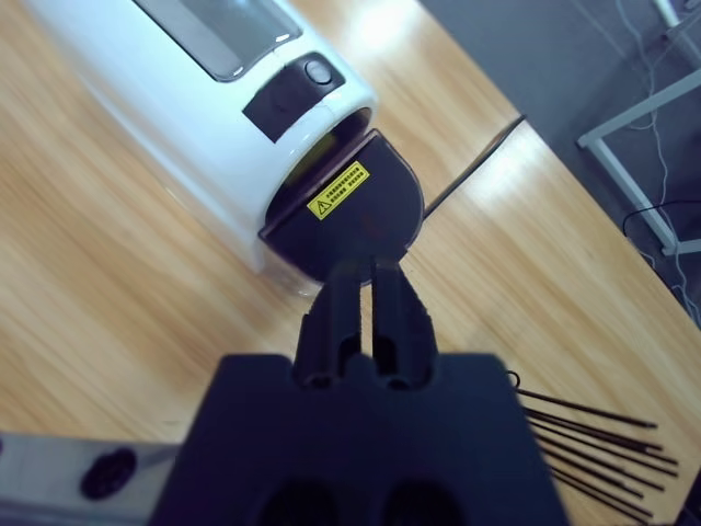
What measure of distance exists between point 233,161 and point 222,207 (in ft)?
0.148

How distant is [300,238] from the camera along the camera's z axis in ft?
0.626

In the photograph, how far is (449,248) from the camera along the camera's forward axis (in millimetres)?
411

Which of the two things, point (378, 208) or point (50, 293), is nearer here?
point (378, 208)

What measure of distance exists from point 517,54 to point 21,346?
196.8 centimetres

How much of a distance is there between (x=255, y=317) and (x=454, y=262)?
0.807 feet

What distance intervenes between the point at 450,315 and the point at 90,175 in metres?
0.411

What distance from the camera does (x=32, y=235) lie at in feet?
0.960

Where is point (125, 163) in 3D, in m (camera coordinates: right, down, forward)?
(-0.234, -0.115, 0.323)

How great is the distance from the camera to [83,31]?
0.462 feet

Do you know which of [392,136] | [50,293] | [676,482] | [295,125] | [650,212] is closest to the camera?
[295,125]

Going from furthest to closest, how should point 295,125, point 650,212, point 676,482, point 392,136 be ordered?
point 650,212 → point 676,482 → point 392,136 → point 295,125

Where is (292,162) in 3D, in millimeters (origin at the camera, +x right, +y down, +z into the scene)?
(-30, -53, 148)

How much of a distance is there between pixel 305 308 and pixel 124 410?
0.622ft

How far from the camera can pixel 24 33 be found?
0.310 m

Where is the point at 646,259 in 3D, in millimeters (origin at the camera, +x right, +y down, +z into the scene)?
(1409, -98, 1575)

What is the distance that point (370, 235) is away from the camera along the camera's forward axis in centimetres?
20.3

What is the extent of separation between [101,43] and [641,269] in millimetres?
664

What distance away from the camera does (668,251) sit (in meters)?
1.580

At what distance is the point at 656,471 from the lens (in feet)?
1.522

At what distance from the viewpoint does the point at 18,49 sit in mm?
307

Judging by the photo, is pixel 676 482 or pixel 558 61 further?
pixel 558 61
